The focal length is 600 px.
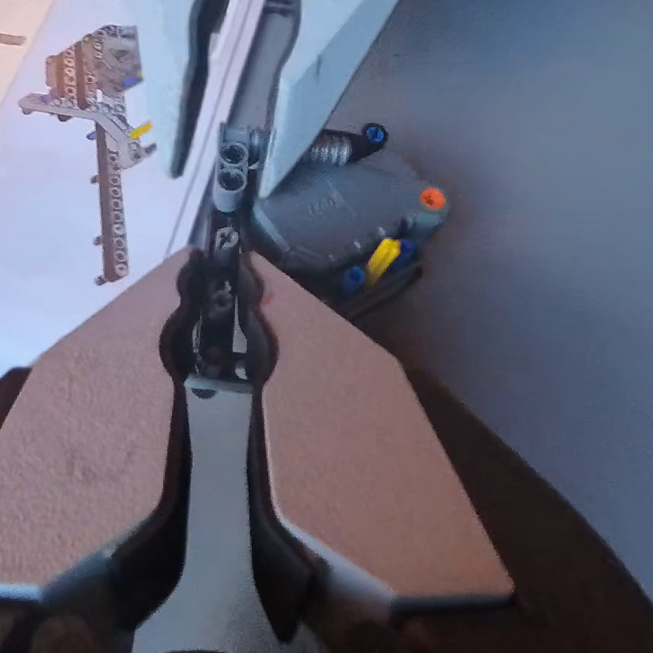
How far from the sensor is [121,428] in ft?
0.264

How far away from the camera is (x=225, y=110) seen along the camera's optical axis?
20.9 cm

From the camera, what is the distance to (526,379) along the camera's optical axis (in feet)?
0.604

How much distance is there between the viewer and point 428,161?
21.3cm

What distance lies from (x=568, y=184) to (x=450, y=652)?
0.183 meters

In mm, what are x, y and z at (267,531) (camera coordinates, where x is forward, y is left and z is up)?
(74, 8, -25)

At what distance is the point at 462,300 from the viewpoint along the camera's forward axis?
0.630 ft

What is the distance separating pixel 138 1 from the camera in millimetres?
130

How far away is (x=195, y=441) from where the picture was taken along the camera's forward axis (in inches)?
6.42

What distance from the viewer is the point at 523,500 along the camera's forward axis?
80 millimetres

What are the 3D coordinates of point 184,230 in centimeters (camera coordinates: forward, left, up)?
(18.8, 4.8, 3.1)

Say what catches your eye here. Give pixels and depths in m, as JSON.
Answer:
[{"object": "grey table", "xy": [590, 293], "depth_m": 0.198}, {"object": "thin black Technic beam", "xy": [224, 293], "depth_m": 0.133}]
